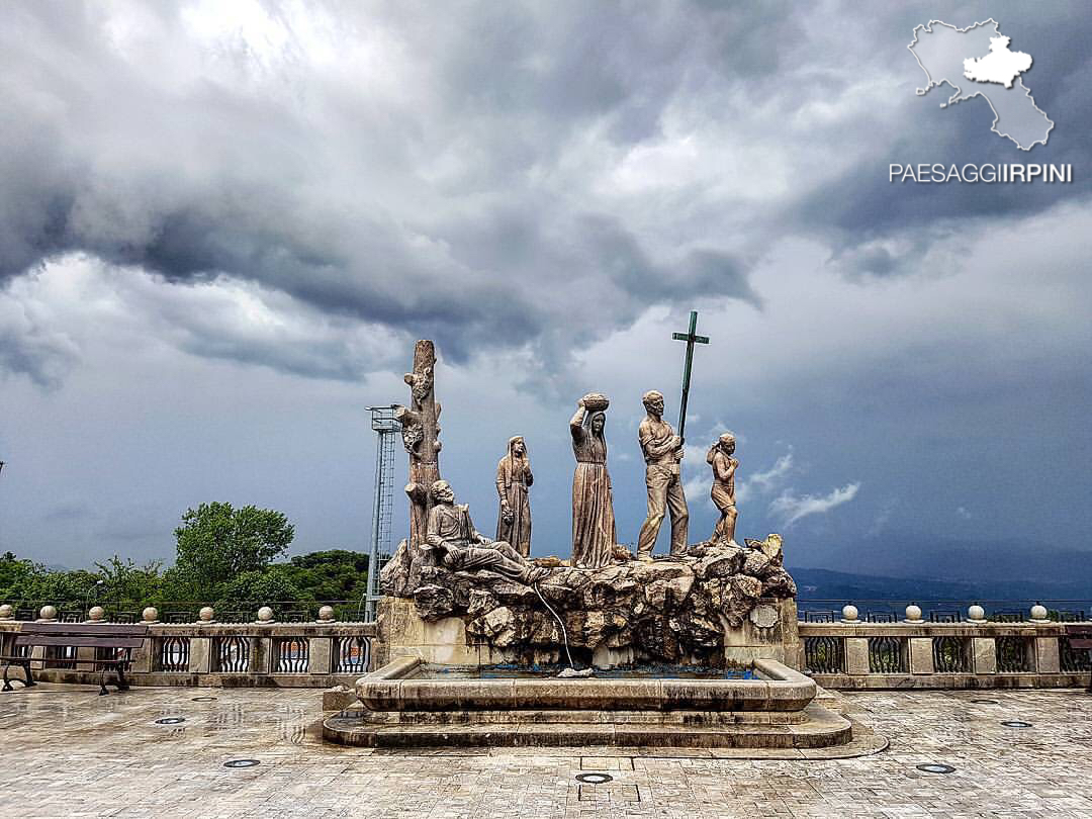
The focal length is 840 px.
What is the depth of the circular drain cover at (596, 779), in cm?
873.4
